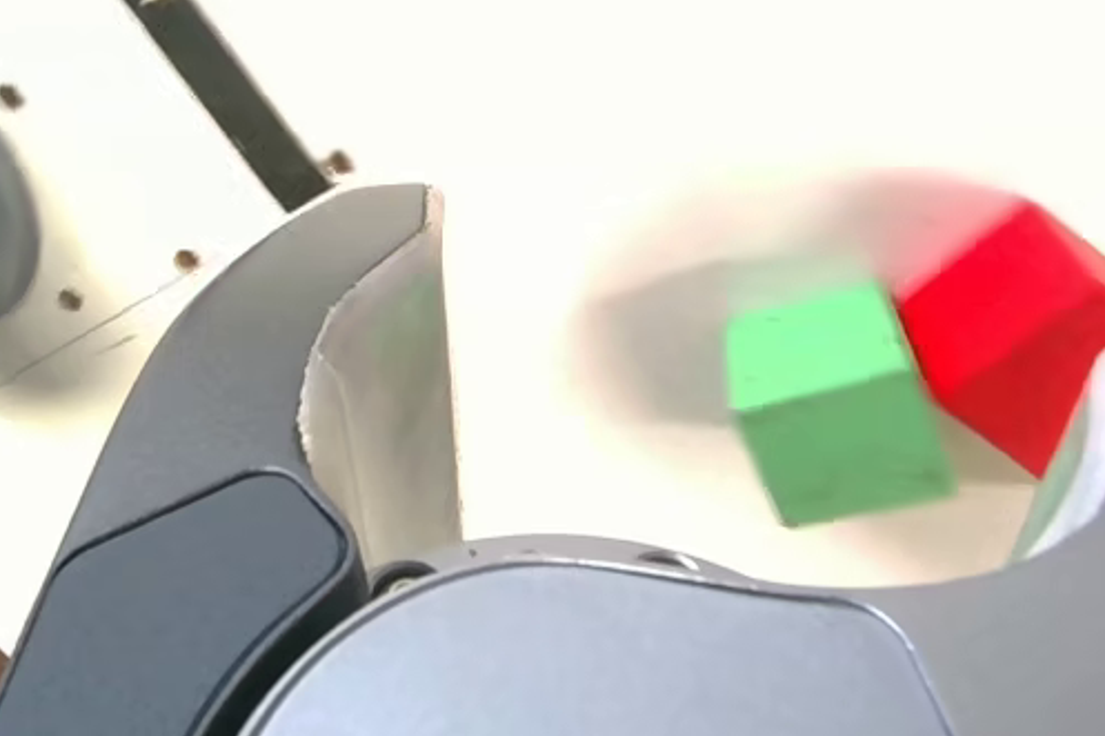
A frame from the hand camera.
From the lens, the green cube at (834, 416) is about 7.9 in away.
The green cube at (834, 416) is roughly 1.6 in across.
